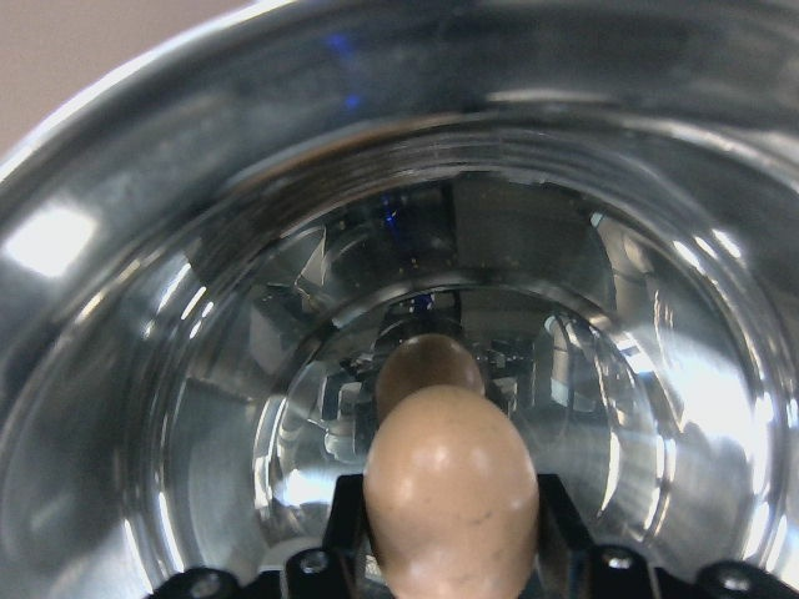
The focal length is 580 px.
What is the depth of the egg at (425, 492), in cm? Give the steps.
True size: about 4.2 cm
Opposite edges: (363, 492), (537, 492)
Size in pixels = 537 - 363 = 174 px
Depth = focal length * true size / size in pixels = 580 * 4.2 / 174 = 14.0 cm
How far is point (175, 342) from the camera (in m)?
0.165
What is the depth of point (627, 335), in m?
0.204
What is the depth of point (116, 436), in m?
0.147
